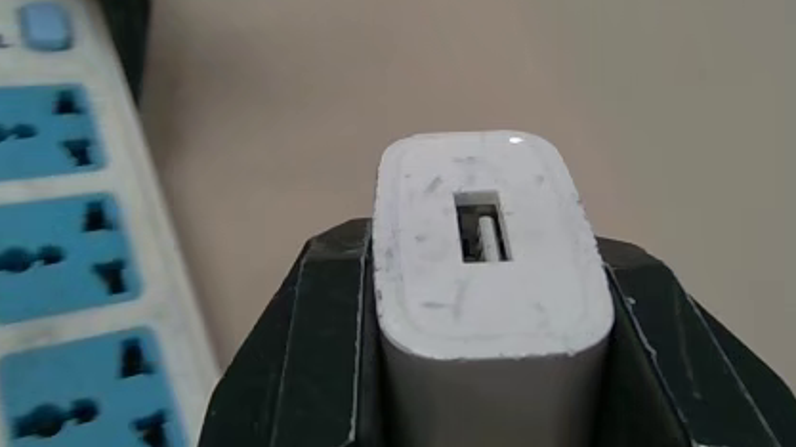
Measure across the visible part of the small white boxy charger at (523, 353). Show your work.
Physical span ≈ 2.0 cm
Edge pixels: (388, 367), (606, 346)
Span in pixels = √((606 − 388)² + (367 − 346)²) = 219 px
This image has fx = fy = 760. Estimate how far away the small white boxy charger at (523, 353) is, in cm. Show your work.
Depth = focal length × physical span ÷ span in pixels = 760 × 2.0 ÷ 219 = 6.9 cm
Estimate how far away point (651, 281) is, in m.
0.076
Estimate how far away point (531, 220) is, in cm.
7.8
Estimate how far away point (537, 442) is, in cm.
7.3
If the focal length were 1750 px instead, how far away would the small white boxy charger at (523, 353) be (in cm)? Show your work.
Depth = focal length × physical span ÷ span in pixels = 1750 × 2.0 ÷ 219 = 16.0 cm
